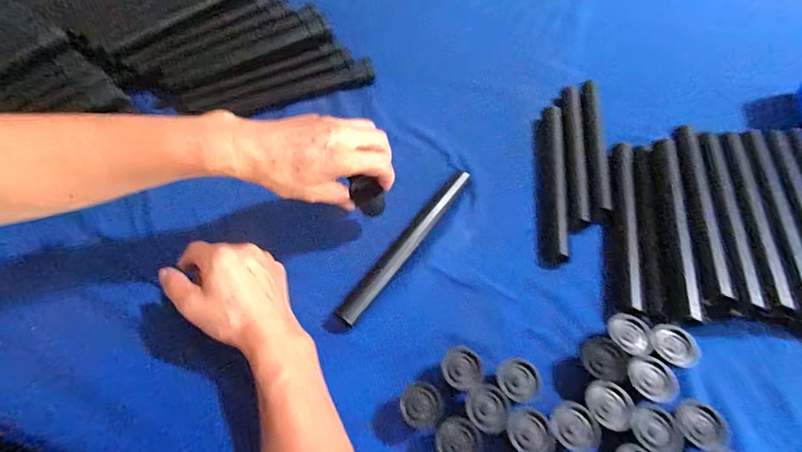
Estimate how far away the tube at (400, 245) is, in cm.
42.8
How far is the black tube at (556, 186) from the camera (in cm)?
48.2
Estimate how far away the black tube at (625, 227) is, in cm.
43.3
